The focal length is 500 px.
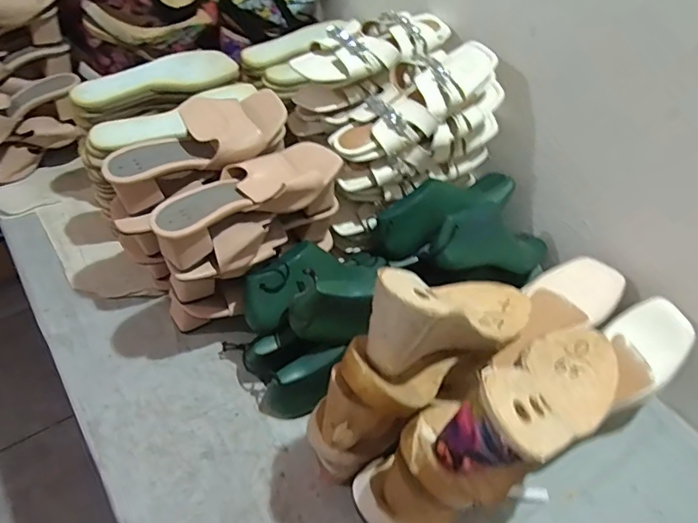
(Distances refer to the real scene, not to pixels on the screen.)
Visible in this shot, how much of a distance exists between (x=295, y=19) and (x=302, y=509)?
84.5cm

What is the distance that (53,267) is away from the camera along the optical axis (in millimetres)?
694

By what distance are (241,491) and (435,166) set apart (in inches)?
19.85

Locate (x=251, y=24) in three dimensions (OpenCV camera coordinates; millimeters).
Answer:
(-187, -448, 920)

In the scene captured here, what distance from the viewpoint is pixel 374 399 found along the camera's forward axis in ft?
1.354

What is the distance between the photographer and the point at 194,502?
1.822ft

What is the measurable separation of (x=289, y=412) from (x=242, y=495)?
4.35 inches

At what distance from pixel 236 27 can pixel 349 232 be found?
1.526 ft

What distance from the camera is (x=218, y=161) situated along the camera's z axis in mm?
572

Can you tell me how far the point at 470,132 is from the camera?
2.351 feet

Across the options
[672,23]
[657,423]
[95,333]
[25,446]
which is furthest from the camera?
[25,446]

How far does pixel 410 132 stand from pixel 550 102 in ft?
0.692

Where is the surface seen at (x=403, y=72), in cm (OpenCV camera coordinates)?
(7.1, -26.4, 70.8)

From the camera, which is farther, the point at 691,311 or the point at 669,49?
the point at 691,311

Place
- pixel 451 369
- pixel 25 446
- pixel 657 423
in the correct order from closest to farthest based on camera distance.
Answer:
pixel 451 369, pixel 657 423, pixel 25 446

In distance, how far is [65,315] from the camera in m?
0.652

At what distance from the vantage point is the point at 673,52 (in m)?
0.586

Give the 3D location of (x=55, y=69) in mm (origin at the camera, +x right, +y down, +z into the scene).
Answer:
(-501, -327, 789)

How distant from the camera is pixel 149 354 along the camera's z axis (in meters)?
0.651

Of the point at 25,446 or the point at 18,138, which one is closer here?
the point at 18,138

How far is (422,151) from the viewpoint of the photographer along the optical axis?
0.680m

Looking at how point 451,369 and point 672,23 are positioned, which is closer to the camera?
point 451,369

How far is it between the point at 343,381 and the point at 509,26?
1.813 feet
